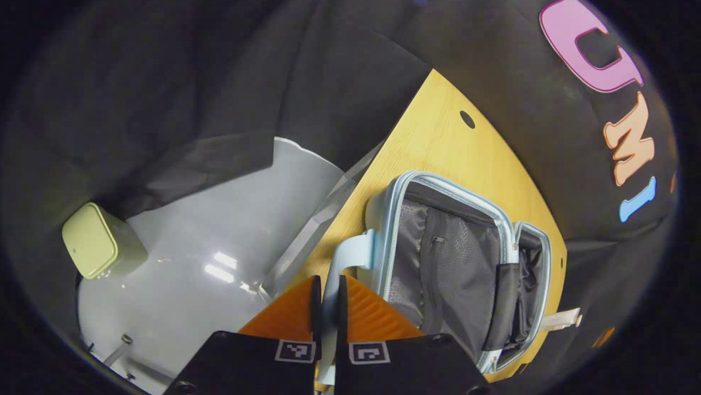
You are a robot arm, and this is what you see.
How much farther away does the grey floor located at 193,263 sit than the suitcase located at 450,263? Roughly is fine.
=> The grey floor located at 193,263 is farther by 0.37 m.
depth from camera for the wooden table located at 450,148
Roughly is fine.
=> Maybe 0.37 m.
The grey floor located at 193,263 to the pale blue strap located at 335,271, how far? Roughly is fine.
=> Around 0.70 m, point to point.
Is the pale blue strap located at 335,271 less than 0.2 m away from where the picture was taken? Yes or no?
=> Yes.
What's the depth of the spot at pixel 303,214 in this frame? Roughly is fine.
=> Its depth is about 0.88 m.
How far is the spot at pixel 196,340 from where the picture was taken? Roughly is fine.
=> 0.47 m, roughly.
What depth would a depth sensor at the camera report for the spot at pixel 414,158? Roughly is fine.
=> Somewhere near 0.31 m.
